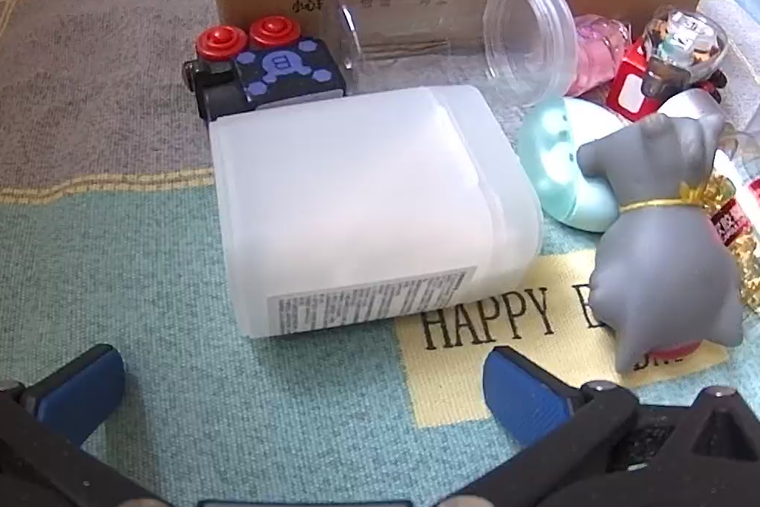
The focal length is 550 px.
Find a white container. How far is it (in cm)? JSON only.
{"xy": [385, 202], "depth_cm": 13.6}
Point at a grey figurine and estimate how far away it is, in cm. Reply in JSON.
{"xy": [665, 283], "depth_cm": 13.0}
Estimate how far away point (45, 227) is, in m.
0.181
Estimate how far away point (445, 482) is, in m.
0.132
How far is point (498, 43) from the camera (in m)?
0.217
